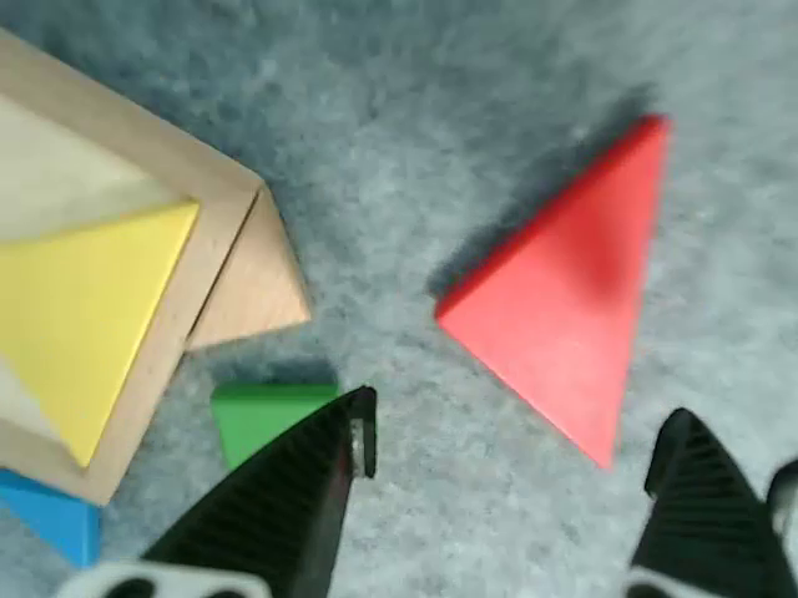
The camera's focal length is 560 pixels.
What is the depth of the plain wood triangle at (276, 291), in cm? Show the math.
Actual size: about 2.2 cm
Opposite edges: (225, 267), (307, 306)
Size in the image = sqrt((307 - 225)^2 + (306 - 267)^2) = 91 px
Depth = focal length * actual size / size in the image = 560 * 2.2 / 91 = 13.5 cm
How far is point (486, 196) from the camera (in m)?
0.13
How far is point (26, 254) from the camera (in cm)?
13.5
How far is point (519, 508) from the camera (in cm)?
17.9
